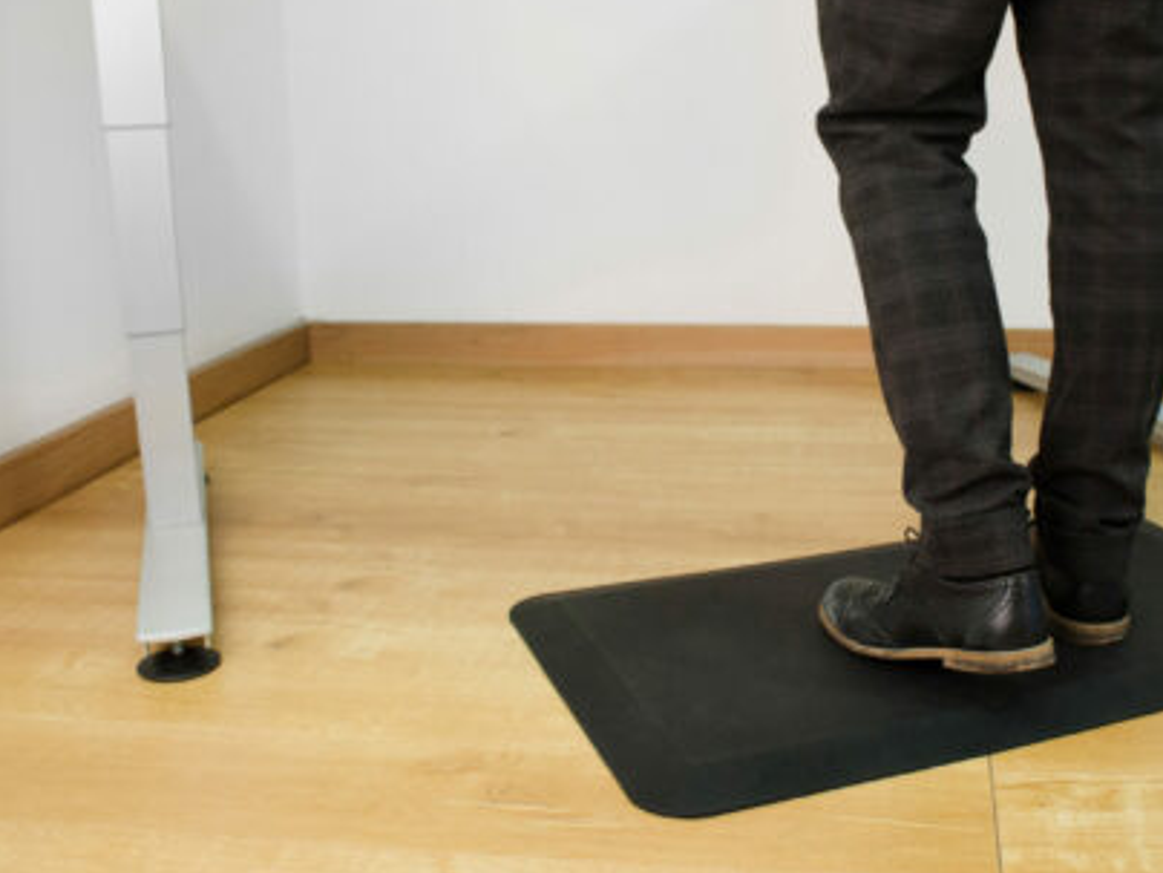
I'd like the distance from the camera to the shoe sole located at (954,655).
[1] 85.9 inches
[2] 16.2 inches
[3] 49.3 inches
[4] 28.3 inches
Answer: 1
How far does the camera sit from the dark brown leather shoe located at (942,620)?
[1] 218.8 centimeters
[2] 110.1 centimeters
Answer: 1
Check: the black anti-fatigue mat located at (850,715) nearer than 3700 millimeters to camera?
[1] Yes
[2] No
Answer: 1
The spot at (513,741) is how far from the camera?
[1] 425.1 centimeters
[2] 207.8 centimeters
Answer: 2
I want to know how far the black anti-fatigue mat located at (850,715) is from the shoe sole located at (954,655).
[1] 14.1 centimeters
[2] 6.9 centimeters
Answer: 1
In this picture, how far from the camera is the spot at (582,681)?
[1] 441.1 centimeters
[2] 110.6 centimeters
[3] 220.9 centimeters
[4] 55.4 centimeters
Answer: 3
